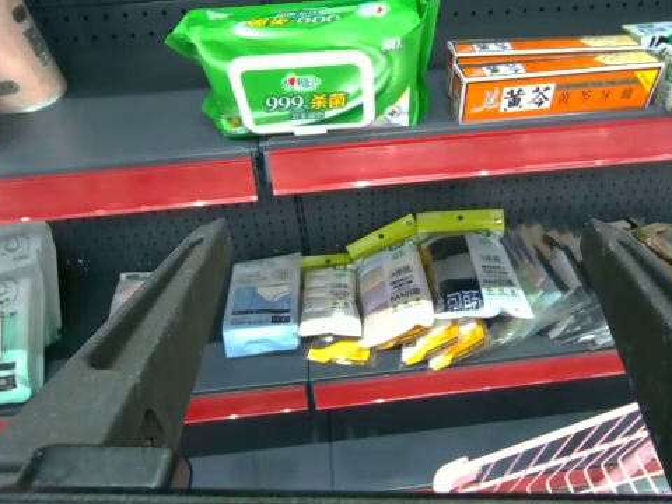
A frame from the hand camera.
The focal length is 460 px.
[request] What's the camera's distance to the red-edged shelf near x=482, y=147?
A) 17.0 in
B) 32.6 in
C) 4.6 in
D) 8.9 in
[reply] A
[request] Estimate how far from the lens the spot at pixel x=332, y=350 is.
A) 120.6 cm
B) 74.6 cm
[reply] B
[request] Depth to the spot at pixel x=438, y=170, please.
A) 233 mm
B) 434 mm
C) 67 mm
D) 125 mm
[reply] B
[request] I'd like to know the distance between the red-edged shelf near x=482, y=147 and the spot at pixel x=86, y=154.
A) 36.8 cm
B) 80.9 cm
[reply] A
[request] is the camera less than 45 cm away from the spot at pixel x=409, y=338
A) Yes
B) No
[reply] B
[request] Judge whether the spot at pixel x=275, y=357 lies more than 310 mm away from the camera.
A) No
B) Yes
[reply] B
